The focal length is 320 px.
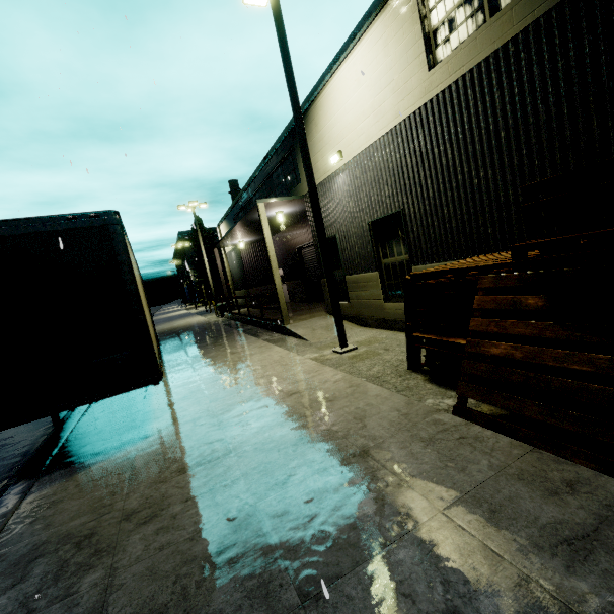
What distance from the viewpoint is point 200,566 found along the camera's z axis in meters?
2.59

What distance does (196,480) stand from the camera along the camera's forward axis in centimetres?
380

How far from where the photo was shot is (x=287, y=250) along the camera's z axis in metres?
21.6

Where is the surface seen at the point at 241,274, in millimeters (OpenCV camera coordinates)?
(-5233, -2636, 26122)

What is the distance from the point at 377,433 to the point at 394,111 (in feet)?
24.6

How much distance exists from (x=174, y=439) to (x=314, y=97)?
1092 centimetres

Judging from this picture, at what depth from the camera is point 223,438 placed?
4.73m

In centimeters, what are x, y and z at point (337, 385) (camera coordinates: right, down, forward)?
(56, 141, 581)

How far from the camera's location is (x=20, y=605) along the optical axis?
2615mm

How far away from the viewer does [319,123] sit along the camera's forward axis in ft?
35.8

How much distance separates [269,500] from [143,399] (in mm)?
5507

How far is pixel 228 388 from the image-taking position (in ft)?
23.0

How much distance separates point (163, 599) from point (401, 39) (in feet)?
32.5

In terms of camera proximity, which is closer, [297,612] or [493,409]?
[297,612]

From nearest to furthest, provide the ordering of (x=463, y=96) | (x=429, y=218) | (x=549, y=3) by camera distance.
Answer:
(x=549, y=3) < (x=463, y=96) < (x=429, y=218)

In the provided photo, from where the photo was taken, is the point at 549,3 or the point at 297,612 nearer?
the point at 297,612

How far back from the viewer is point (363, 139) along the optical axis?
9.10 meters

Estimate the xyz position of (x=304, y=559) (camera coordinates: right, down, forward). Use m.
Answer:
(-0.02, 1.90, 2.45)

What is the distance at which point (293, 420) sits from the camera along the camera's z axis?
4.79 m

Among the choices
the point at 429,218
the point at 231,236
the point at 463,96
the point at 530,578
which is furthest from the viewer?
the point at 231,236

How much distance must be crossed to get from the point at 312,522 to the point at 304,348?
293 inches

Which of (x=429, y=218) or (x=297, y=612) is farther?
(x=429, y=218)

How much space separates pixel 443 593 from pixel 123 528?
9.75 feet
